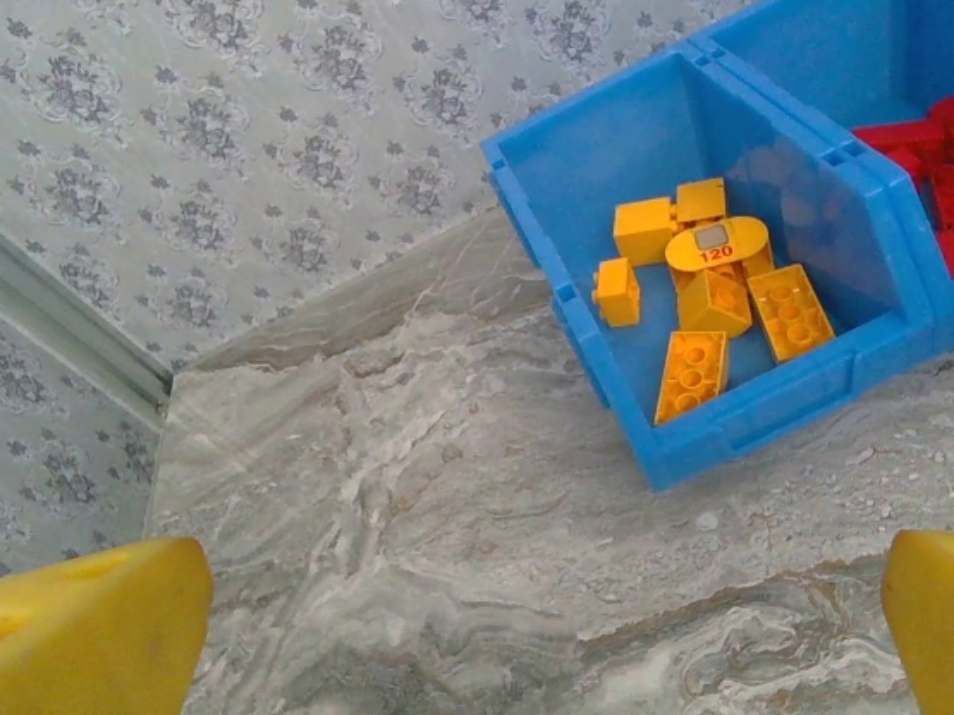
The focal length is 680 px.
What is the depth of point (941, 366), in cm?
35.1
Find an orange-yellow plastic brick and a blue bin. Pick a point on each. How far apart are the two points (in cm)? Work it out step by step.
Orange-yellow plastic brick: at (793, 318), depth: about 38.4 cm
Blue bin: at (930, 16), depth: about 42.5 cm
Offset across the image: about 21.9 cm
Depth offset = 42.5 - 38.4 = 4.1 cm
Distance = sqrt(offset across the image^2 + depth offset^2) = sqrt(21.9^2 + 4.1^2) = 22.3 cm
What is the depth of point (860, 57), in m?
0.462
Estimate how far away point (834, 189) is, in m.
0.319
